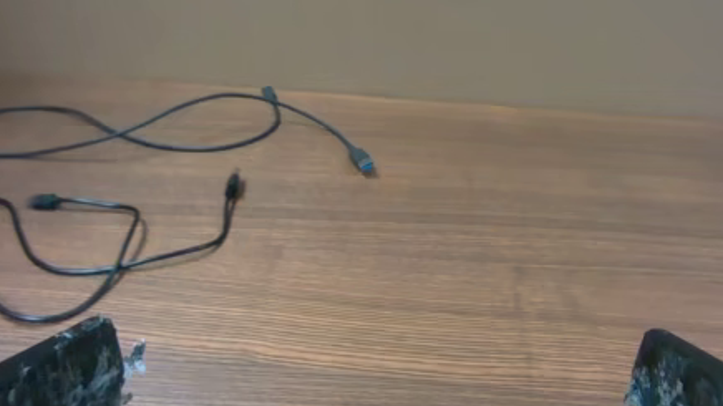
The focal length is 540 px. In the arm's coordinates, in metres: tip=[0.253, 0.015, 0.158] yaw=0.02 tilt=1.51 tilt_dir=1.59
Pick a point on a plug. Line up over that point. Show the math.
Plug: at (43, 201)
Spot straight below the gripper: below the picture
Offset right in the picture ~ -0.255 m
Offset up in the picture ~ 0.274 m
Picture right, in the arm's axes = (cos(yaw), sin(yaw)) = (cos(0.02), sin(0.02)) = (1.000, 0.020)
Picture up, in the arm's axes = (-sin(yaw), cos(yaw)) = (-0.020, 1.000)
Move = offset right * picture right + offset up * picture up = -0.255 * (1.000, 0.020) + 0.274 * (-0.020, 1.000) = (-0.260, 0.269) m
Goal = tip + move = (0.253, 0.015) + (-0.260, 0.269) = (-0.007, 0.284) m
Length of the move = sqrt((-0.260)**2 + 0.269**2) = 0.374 m
Lined up already (within 0.02 m)? 0.374 >= 0.02, so no
